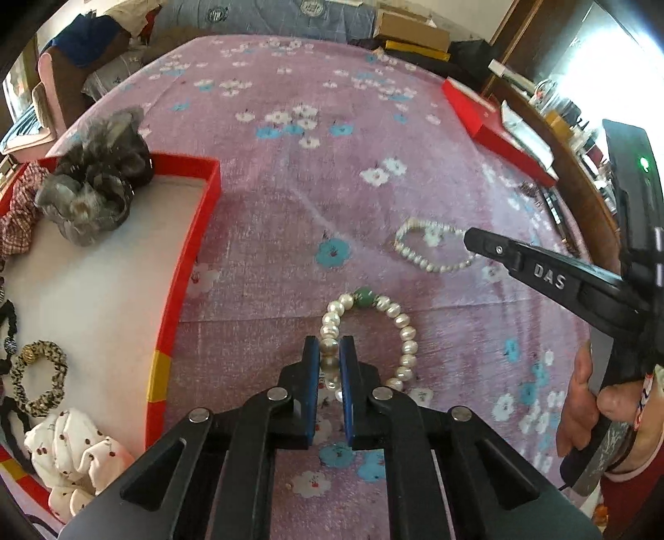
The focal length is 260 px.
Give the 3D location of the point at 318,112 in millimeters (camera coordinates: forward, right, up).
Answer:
(244, -14, 186)

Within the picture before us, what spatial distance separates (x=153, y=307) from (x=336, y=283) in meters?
0.114

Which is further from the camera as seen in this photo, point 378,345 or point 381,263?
point 381,263

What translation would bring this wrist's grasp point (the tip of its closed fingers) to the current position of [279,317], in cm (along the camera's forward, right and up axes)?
(1.4, -2.9, 1.2)

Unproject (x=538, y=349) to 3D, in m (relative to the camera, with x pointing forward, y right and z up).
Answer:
(0.184, 0.207, -0.071)

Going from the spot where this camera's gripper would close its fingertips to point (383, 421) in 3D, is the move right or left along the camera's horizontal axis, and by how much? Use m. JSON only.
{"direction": "right", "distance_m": 0.017}

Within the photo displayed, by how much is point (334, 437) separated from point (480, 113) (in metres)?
0.504

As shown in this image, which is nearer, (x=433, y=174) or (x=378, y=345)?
(x=378, y=345)

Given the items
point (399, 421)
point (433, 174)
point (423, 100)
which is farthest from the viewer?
point (423, 100)

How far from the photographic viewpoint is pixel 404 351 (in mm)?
150

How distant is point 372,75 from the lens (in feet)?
1.137

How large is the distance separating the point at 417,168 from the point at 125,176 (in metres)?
0.261

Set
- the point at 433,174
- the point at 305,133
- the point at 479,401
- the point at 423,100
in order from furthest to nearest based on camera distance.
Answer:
1. the point at 423,100
2. the point at 433,174
3. the point at 305,133
4. the point at 479,401

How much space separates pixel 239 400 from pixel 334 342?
0.199 ft

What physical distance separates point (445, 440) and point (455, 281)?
0.487ft

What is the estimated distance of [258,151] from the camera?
197 mm

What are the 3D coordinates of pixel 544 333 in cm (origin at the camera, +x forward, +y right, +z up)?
(19.5, 22.6, -5.9)

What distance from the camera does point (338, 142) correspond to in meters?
0.226

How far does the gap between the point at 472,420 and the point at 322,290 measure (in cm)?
11.5

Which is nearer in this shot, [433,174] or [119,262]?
[119,262]

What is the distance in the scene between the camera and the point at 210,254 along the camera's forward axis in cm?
14.9

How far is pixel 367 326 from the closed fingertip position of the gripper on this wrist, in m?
0.033

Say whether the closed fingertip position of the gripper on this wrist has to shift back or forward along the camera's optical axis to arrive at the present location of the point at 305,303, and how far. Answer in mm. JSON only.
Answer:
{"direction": "forward", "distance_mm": 21}

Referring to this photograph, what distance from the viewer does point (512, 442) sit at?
138 millimetres

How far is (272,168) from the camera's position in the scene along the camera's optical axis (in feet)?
0.627

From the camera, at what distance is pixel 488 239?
0.155 metres

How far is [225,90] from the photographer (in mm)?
235
